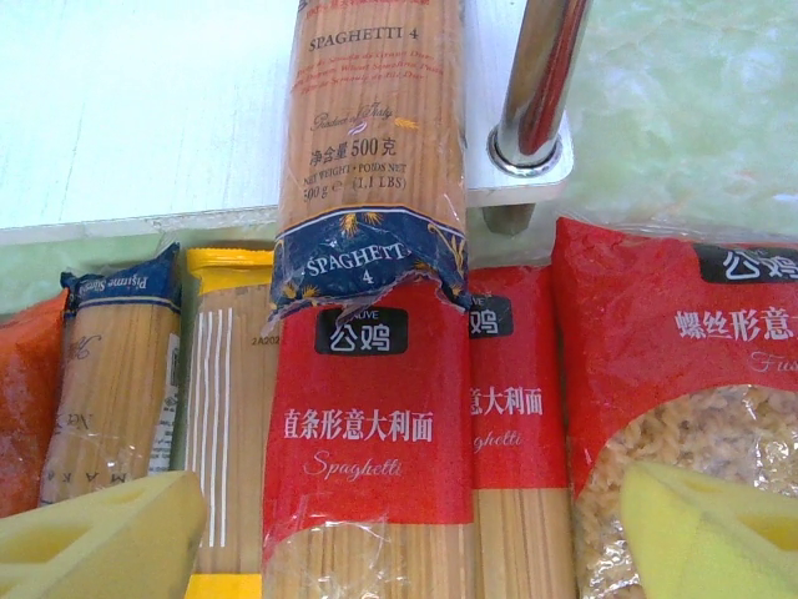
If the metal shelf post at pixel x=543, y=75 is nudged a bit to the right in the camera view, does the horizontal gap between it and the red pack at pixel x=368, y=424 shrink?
no
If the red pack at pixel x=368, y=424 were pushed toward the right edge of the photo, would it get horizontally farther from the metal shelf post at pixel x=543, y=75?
no
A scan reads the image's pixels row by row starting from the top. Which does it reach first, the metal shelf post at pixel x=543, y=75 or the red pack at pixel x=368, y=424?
the metal shelf post
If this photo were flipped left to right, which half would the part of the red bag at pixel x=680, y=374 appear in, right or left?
left
